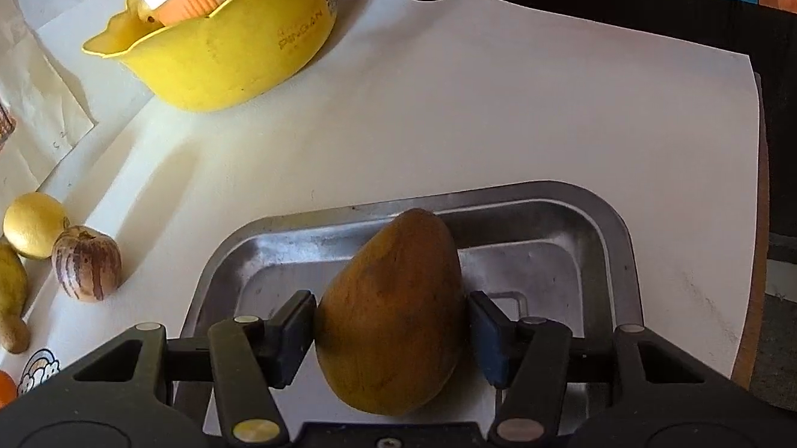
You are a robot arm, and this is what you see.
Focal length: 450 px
- Splitting the image down the middle, would the right piece hold less or more of the yellow bowl @ (212, 62) than the left piece?
- Less.
- Discarding the one that sits lower in the picture, which of the greenish-yellow fruit @ (389, 323) or the lemon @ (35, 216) is kept?
- The lemon.
- If the greenish-yellow fruit @ (389, 323) were perfectly sharp in this shot, would any blur on the lemon come from it being in front of the focus or behind the focus?
- Behind the focus.
- To make space for a caption beside the greenish-yellow fruit @ (389, 323), away from the lemon, should the image be padded on the left or right edge?
- Right.
- Would a coin placed midway between the greenish-yellow fruit @ (389, 323) and the lemon be on the right of the lemon in the photo?
- Yes.
- Pulled directly away from the camera, would the greenish-yellow fruit @ (389, 323) lead the way ahead of the lemon?
- No.
